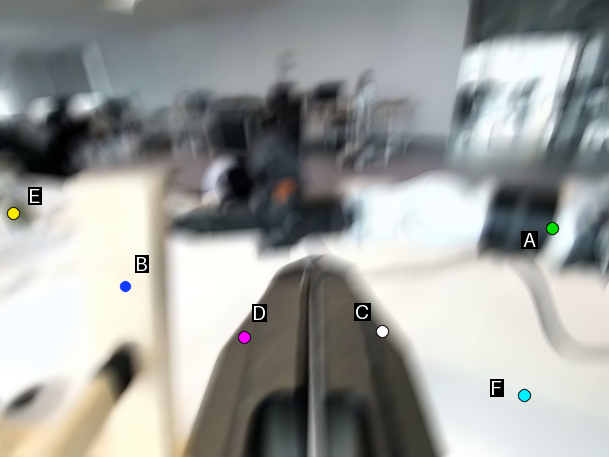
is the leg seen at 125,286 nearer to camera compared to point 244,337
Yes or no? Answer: No
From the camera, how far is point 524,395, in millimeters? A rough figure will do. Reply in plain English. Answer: Estimated at 274 millimeters.
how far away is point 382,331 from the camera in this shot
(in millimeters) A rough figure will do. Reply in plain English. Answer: Roughly 64 millimeters.
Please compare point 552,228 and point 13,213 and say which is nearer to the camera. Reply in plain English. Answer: It looks like point 552,228 is nearer.
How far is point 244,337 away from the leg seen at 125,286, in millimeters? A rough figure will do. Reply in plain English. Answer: About 132 millimeters.
